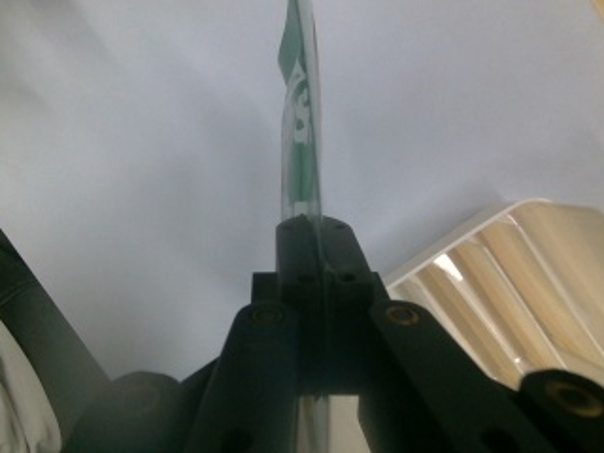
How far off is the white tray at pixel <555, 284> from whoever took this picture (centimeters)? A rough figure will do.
Roughly 31 cm.
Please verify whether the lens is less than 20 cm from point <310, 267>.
yes
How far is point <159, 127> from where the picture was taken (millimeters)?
It's about 333 mm away.
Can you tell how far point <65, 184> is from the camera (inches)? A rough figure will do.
Its depth is about 13 in.
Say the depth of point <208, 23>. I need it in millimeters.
The depth is 324 mm.
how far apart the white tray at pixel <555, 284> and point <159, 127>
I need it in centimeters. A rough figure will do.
I'd say 33 cm.
